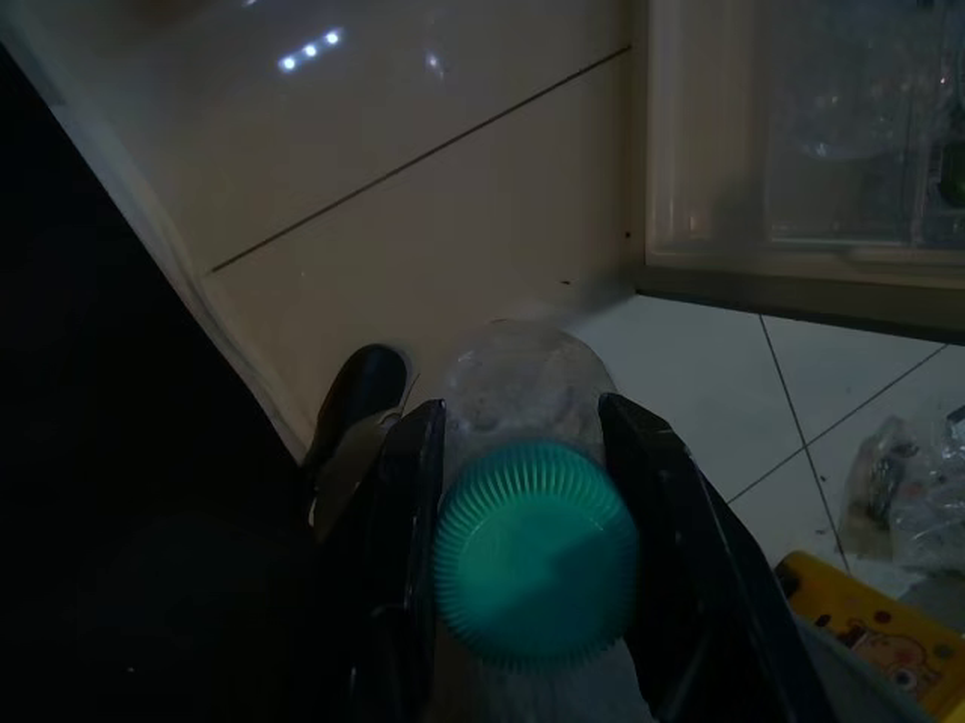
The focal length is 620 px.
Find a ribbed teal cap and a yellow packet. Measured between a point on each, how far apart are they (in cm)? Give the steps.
Ribbed teal cap: pixel (536, 565), depth ≈ 7.8 cm
Yellow packet: pixel (875, 649), depth ≈ 72.5 cm
Gap in the image plane ≈ 56.1 cm
Depth gap = 72.5 − 7.8 = 64.7 cm
Straight-line distance = √(gap in the image plane² + depth gap²) = √(56.1² + 64.7²) = 85.6 cm
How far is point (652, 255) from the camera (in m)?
0.681
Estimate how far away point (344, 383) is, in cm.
66.0
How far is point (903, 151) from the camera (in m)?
0.387
